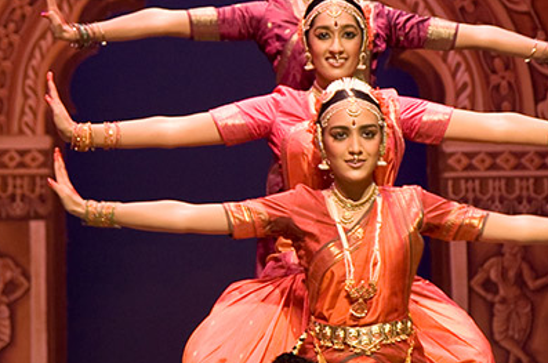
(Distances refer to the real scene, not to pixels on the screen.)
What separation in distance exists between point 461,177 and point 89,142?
3.05 m

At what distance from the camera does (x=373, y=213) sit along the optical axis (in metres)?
8.69

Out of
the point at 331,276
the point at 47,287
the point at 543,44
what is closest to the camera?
the point at 331,276

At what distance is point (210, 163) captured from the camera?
13.1m

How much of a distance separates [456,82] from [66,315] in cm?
164

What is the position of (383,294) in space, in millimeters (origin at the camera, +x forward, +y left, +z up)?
(8563, -263, -273)

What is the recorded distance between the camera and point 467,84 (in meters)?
12.1

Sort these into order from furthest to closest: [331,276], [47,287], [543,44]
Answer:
1. [47,287]
2. [543,44]
3. [331,276]

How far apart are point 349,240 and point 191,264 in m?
4.39

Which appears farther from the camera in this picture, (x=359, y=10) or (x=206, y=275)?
(x=206, y=275)

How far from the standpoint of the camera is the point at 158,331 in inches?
506

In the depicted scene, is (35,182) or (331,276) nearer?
(331,276)

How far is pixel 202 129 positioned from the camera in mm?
9454

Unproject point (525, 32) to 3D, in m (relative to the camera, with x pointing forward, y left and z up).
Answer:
(12.22, -0.87, 0.51)

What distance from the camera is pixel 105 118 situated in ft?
42.3

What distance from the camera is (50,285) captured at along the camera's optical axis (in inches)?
475

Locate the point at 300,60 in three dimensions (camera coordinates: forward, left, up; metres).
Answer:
(9.89, -0.07, 0.34)

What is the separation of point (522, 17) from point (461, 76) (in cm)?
30

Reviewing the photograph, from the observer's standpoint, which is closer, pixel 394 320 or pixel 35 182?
pixel 394 320

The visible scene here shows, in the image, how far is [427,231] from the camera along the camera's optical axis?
29.0 feet

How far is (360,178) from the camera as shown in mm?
8616

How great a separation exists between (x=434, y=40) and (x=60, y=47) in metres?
2.26

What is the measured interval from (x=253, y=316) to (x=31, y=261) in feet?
9.74
